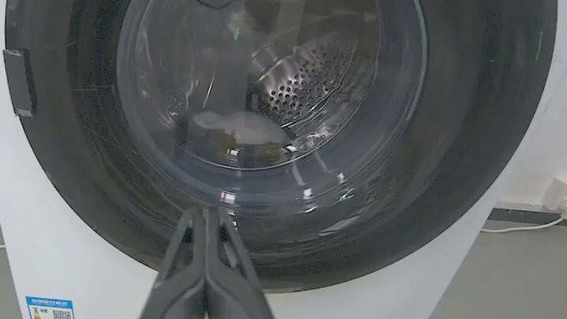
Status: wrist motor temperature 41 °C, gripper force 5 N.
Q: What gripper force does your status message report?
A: 5 N
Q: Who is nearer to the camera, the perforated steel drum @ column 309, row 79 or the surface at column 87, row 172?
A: surface at column 87, row 172
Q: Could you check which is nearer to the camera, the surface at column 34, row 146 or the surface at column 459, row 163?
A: surface at column 34, row 146
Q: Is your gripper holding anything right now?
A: No, its jaws look closed with nothing visible between them.
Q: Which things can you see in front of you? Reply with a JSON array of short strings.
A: ["front-loading washing machine", "round glass door", "perforated metal drum", "pale item inside the drum", "blue and white label with a QR code", "white cable", "gripper jaws"]
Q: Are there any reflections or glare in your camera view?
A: Yes, bright reflections show on the glossy round door.
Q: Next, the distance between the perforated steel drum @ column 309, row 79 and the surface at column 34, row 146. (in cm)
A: 30.5
